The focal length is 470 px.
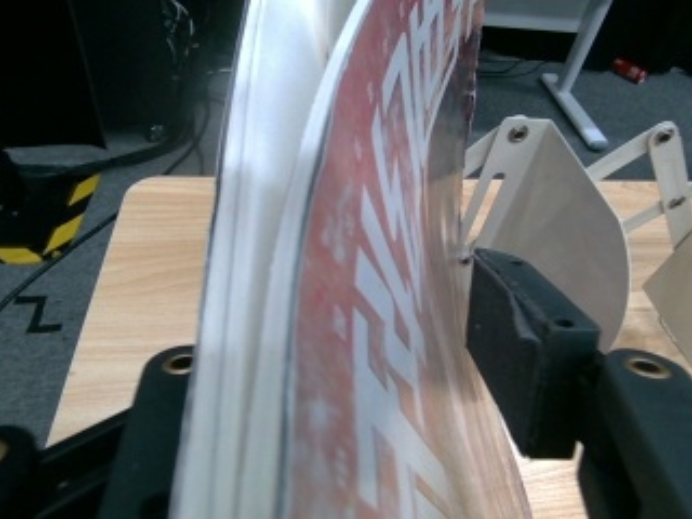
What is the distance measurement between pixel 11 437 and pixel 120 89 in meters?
1.505

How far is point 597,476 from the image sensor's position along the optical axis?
68mm

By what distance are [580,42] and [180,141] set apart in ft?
4.795

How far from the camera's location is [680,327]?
0.307 meters

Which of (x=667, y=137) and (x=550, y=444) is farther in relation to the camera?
(x=667, y=137)

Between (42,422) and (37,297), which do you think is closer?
(42,422)

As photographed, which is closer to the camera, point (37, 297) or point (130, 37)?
point (37, 297)

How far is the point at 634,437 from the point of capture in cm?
5.9

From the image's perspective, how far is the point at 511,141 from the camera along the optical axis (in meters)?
0.223

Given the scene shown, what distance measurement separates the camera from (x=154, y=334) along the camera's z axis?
29.7cm

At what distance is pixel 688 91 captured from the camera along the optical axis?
2.049 meters

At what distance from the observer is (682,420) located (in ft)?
0.193

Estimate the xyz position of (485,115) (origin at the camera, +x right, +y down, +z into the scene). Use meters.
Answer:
(0.522, -0.539, 1.765)

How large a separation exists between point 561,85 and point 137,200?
1.889 metres

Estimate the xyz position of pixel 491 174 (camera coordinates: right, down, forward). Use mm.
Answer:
(73, -43, 237)

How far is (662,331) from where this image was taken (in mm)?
337

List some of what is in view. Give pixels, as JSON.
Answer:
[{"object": "magazine", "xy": [368, 269]}]

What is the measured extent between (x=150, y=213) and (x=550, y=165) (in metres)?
0.289
